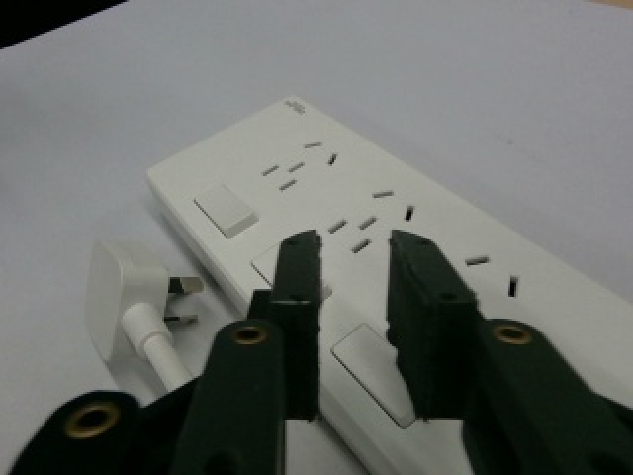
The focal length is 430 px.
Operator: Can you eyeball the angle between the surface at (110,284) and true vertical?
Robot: 39°
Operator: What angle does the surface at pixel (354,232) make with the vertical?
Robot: 89°
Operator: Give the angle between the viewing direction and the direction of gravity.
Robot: 41°
